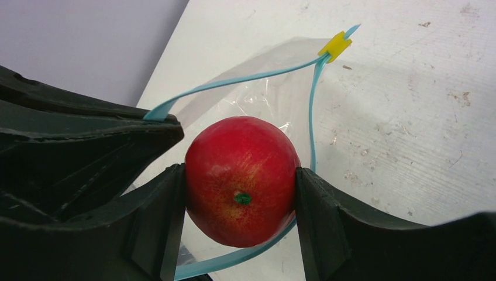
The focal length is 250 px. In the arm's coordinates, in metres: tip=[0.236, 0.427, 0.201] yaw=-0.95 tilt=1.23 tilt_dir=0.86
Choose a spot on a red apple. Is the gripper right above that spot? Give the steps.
Red apple: at (241, 162)
Going straight down, the gripper lands at: (240, 171)
Offset right in the image ~ 0.014 m
Offset up in the image ~ 0.000 m
Image right, in the arm's axes = (cos(yaw), sin(yaw)) = (cos(-0.95), sin(-0.95)) = (0.582, -0.813)
Image up, in the arm's axes = (-sin(yaw), cos(yaw)) = (0.813, 0.582)
Move = offset right * image right + offset up * image up = 0.014 * (0.582, -0.813) + 0.000 * (0.813, 0.582) = (0.008, -0.011) m
Goal = tip + move = (0.236, 0.427) + (0.008, -0.011) = (0.244, 0.416) m
Length of the move = sqrt(0.008**2 + (-0.011)**2) = 0.014 m
Lined up (within 0.02 m)? 0.014 < 0.02, so yes
